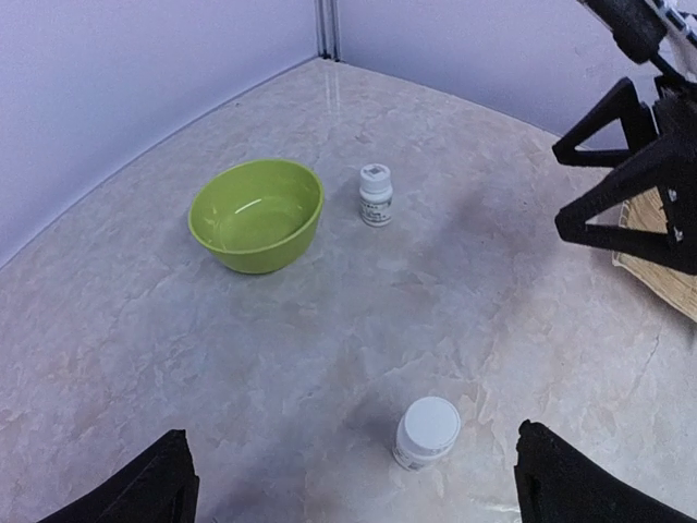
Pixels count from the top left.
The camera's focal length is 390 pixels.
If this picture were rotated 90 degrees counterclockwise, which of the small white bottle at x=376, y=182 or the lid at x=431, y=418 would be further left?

the small white bottle

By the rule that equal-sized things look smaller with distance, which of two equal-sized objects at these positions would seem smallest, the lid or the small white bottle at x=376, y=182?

the small white bottle

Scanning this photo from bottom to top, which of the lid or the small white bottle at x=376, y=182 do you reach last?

the small white bottle

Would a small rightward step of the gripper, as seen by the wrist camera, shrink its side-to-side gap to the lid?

yes

